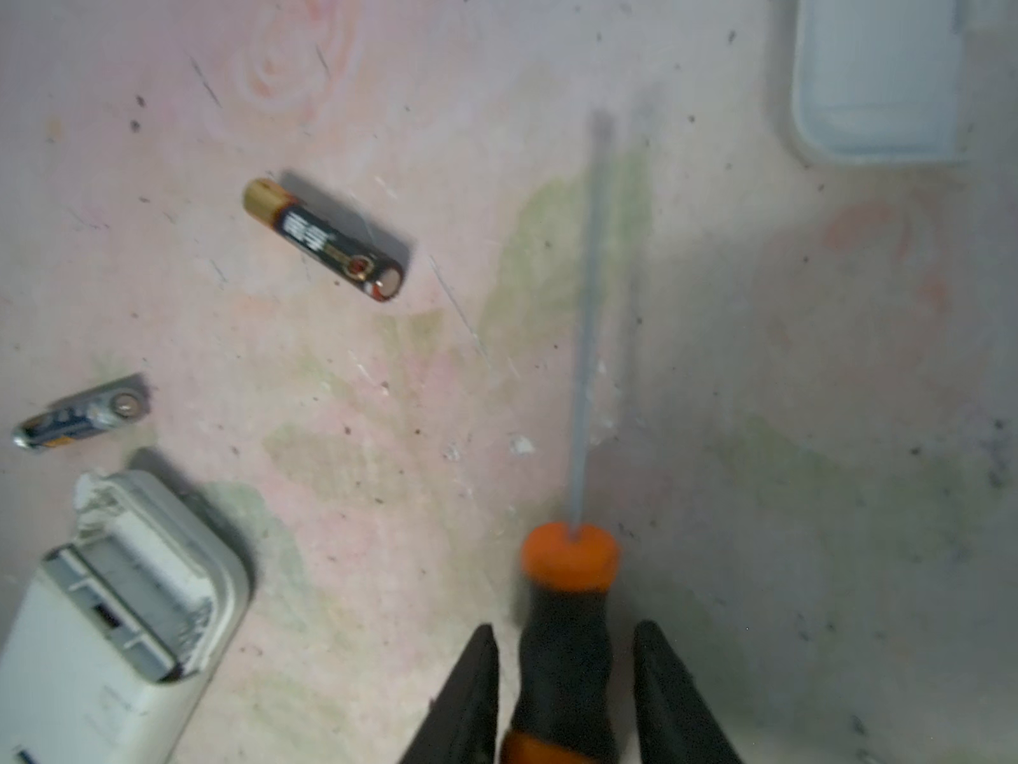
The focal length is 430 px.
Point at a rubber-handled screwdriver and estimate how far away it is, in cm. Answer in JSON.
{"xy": [560, 730], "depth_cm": 8.1}
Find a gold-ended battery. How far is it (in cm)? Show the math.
Pixel: (356, 261)
Endpoints: (245, 189), (399, 289)
Apparent size = √((399 − 245)² + (289 − 189)²) = 184 px
Physical size ≈ 4.5 cm
Depth = focal length × physical size / apparent size = 430 × 4.5 / 184 = 10.5 cm
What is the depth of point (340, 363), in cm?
11.4
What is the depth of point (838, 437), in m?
0.09
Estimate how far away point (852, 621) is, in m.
0.09
